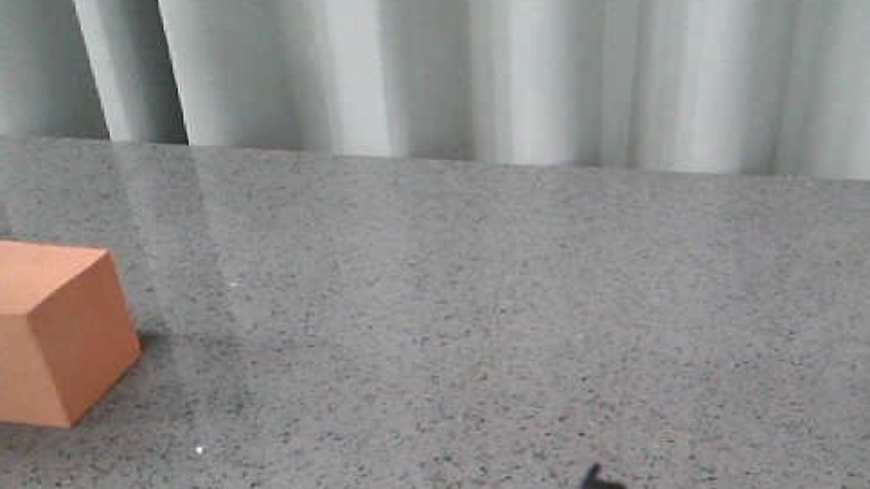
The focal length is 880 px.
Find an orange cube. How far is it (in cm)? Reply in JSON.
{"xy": [67, 340], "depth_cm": 39.9}
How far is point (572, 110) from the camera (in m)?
0.656
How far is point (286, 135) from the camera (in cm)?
71.5
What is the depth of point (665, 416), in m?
0.420
